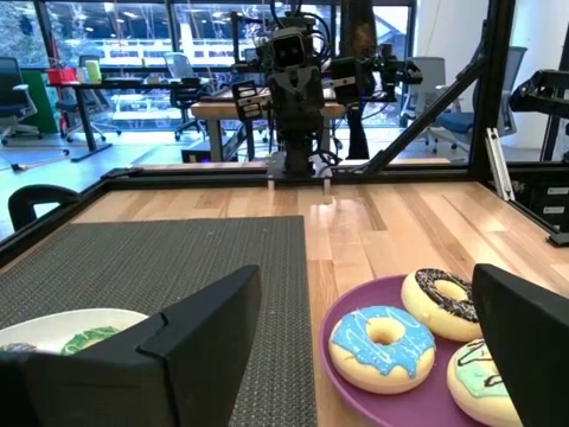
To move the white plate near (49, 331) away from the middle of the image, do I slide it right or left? left
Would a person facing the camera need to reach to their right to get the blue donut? no
